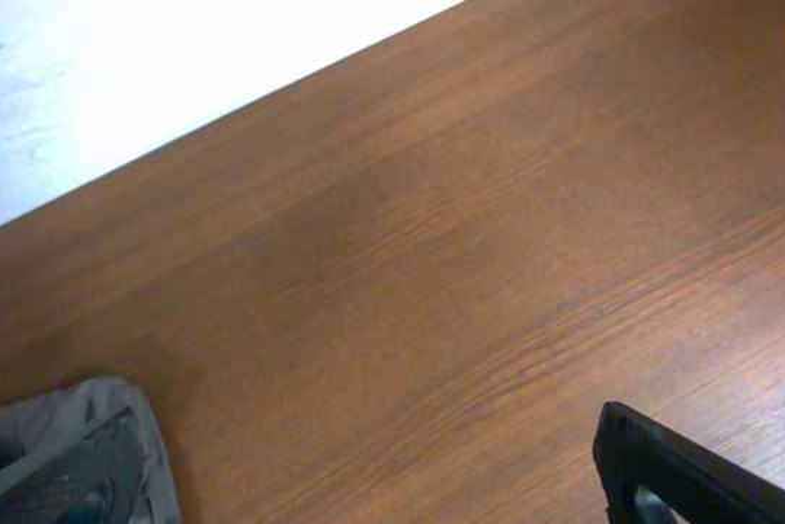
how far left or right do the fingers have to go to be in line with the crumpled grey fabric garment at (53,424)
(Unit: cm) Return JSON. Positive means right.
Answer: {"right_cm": -26.5}
